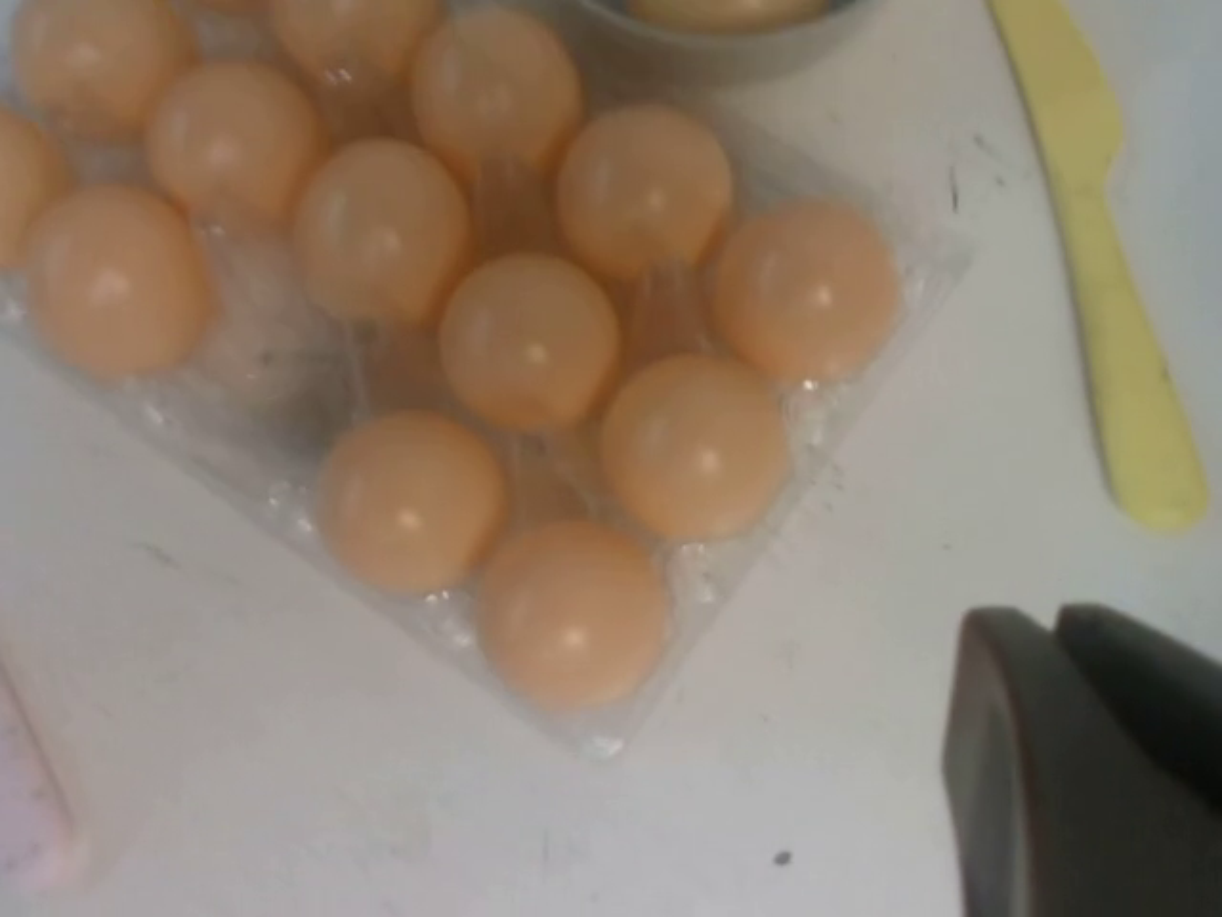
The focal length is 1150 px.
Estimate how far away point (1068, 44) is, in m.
0.34
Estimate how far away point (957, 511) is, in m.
0.31
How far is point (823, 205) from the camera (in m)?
0.28
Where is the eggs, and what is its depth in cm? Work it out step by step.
Pixel: (526, 341)
Opposite edges: (480, 416), (577, 269)
Span in the image = √((577 - 480)² + (416 - 269)²) = 176 px
True span ≈ 4.2 cm
Distance from the camera = focal length × true span / span in the image = 1150 × 4.2 / 176 = 27.4 cm
